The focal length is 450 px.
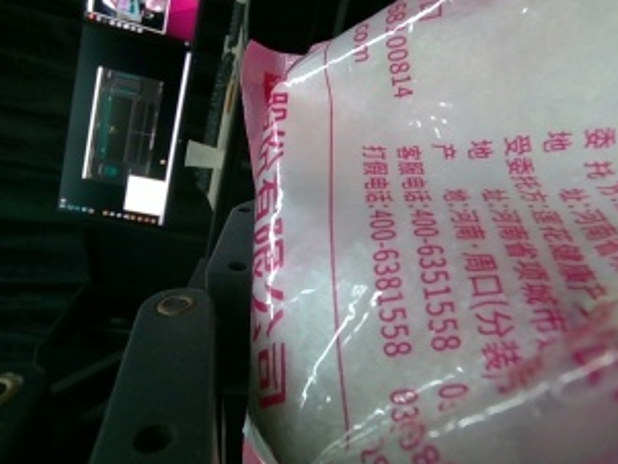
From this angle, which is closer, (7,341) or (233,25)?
(233,25)

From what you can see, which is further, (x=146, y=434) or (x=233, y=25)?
(x=233, y=25)

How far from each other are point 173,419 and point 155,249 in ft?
6.032

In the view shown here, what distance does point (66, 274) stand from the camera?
189.7cm

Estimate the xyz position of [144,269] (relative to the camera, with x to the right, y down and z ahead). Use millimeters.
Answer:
(-661, 154, 1803)

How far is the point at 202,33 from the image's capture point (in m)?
1.678

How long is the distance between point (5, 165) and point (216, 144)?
3.369 feet

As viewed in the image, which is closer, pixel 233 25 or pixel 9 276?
pixel 233 25

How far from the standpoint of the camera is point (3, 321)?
6.181 ft

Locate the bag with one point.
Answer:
(497,237)

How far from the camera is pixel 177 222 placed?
5.761 feet

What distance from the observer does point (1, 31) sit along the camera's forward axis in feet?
5.697

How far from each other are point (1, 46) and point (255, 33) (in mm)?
1178

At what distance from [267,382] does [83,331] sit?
169.2 cm

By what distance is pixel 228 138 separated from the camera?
1269 mm

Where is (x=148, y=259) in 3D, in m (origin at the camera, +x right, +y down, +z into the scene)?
(-0.642, 0.112, 1.797)

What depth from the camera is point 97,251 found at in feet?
5.784

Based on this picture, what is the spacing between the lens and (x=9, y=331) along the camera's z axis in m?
1.894
